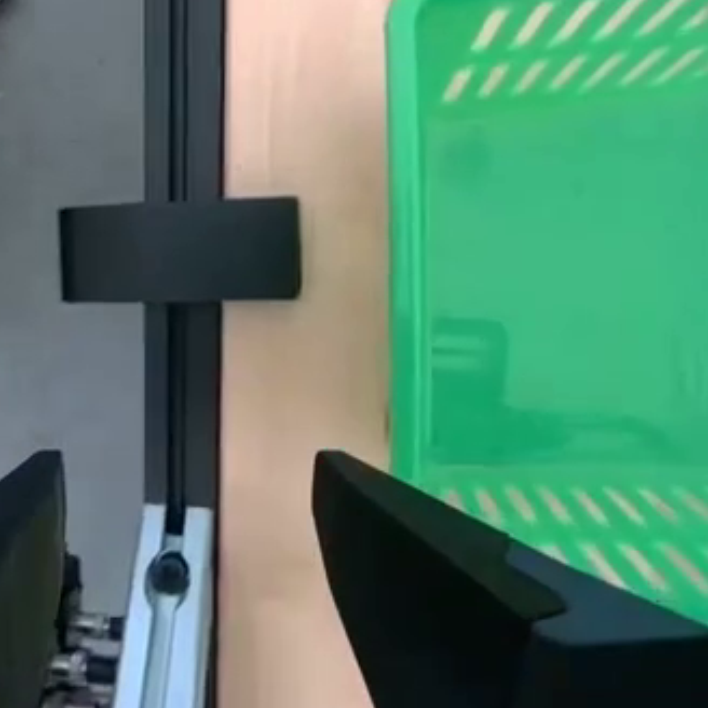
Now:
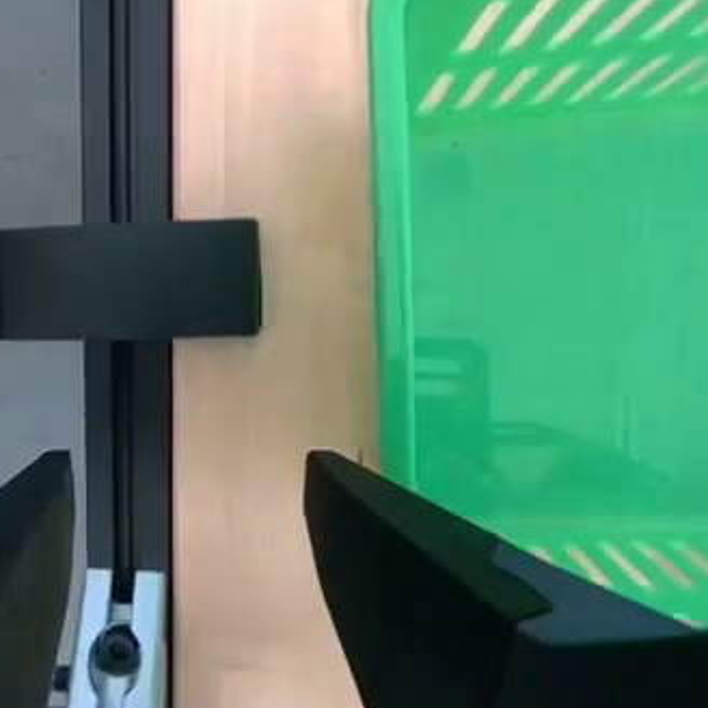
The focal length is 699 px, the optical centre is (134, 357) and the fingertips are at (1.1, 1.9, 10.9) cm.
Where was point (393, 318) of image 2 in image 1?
[402, 296]
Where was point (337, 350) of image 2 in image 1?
[368, 312]
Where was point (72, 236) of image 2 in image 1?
[136, 212]
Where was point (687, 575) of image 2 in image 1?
[685, 519]
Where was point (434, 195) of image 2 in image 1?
[455, 178]
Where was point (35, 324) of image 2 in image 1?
[103, 289]
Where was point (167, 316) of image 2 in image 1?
[217, 281]
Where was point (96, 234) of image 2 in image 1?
[156, 210]
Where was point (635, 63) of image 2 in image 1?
[636, 56]
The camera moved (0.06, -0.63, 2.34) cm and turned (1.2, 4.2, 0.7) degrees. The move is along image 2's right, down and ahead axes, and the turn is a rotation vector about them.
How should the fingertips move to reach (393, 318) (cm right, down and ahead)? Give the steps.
In image 1: (402, 296)
Lens distortion: small
With the camera's turn undone = (402, 296) rotated by (-1.2, -4.2, -0.7) degrees = (344, 309)
Parallax in x = 344 − 393 = -49 px
Pixels from centre = 344 − 134 = 210 px
Depth = (focal length × move right − pixels from centre × move ahead) ÷ parallax = (699 × 0.06 − 210 × 2.34) ÷ (-49) = (41.94 − 491.4) ÷ (-49) = -449.46 ÷ (-49) = 9.2 cm
Right of the camera = (x − centre x) × depth ÷ focal length = (393 − 134) × 9.2 ÷ 699 = 3.4 cm
Down from the camera = (y − centre y) × depth ÷ focal length = (318 − 357) × 9.2 ÷ 699 = -0.5 cm
Offset = (right, down, depth) − fingertips = (3.4, -0.5, 9.2) − (1.1, 1.9, 10.9) = (2.3, -2.4, -1.7) cm
Would closing now pinch that exact spot? no
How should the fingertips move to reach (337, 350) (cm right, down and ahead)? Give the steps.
In image 1: (368, 312)
Lens distortion: small
With the camera's turn undone = (368, 312) rotated by (-1.2, -4.2, -0.7) degrees = (312, 325)
Parallax in x = 312 − 337 = -25 px
Pixels from centre = 312 − 134 = 178 px
Depth = (focal length × move right − pixels from centre × move ahead) ÷ parallax = (699 × 0.06 − 178 × 2.34) ÷ (-25) = (41.94 − 416.52) ÷ (-25) = -374.58 ÷ (-25) = 15.0 cm
Right of the camera = (x − centre x) × depth ÷ focal length = (337 − 134) × 15.0 ÷ 699 = 4.4 cm
Down from the camera = (y − centre y) × depth ÷ focal length = (350 − 357) × 15.0 ÷ 699 = -0.2 cm
Offset = (right, down, depth) − fingertips = (4.4, -0.2, 15.0) − (1.1, 1.9, 10.9) = (3.3, -2.1, 4.1) cm
Would closing now pinch that exact spot? no
